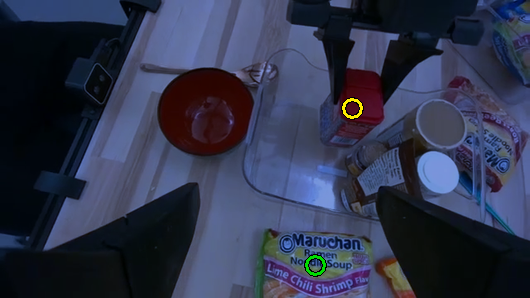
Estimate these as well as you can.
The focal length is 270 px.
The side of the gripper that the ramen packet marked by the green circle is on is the right.
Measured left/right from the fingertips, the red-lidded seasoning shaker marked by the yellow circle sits 8 cm to the right.
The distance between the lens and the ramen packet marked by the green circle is 31 cm.
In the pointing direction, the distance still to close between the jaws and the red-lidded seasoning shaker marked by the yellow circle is 18 cm.
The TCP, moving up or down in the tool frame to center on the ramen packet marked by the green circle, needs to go 18 cm down.
